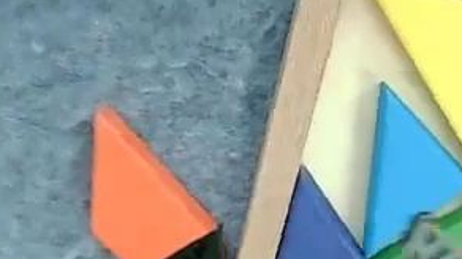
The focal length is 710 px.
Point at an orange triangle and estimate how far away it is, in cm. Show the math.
Location: (138, 201)
Endpoints: (92, 230), (163, 165)
Size in the image = √((163 − 92)² + (230 − 165)²) = 96 px
Actual size ≈ 2.6 cm
Depth = focal length × actual size / size in the image = 710 × 2.6 / 96 = 19.2 cm
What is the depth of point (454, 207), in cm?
19.1
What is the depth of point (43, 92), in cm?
18.3
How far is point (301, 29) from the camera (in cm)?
16.6
